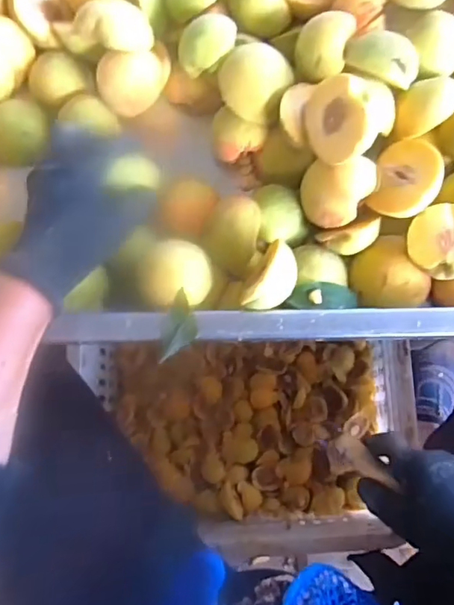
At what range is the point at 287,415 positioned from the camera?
2.196 feet

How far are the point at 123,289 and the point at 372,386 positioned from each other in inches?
13.75

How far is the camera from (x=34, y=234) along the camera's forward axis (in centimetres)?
40.9

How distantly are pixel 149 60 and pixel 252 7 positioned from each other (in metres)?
0.098

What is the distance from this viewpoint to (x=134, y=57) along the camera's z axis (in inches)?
18.25

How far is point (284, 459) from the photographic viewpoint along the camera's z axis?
0.650 metres

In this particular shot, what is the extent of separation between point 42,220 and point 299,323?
203mm

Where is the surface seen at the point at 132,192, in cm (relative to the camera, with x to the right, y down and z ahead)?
(-7.1, -8.8, 43.8)

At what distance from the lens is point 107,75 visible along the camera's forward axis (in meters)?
0.473

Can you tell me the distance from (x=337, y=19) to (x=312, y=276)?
20.6cm

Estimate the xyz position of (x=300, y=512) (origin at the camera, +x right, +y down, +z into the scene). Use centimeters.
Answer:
(9.0, 24.4, 63.5)

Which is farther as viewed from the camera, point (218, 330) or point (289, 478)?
point (289, 478)

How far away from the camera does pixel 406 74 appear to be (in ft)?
1.357

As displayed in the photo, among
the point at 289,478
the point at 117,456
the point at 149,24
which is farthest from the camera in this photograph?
the point at 289,478

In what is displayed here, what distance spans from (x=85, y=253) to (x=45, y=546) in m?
0.266

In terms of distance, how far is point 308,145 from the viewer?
42.3 centimetres

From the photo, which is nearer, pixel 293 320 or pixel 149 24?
pixel 293 320

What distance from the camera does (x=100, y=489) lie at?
1.679 ft

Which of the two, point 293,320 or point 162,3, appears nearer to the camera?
point 293,320

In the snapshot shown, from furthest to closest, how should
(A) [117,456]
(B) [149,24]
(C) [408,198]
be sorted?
1. (A) [117,456]
2. (B) [149,24]
3. (C) [408,198]

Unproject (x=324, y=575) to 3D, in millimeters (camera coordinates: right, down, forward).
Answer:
(76, 206, 409)

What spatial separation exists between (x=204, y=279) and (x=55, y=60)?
0.836ft

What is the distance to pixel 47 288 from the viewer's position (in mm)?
402
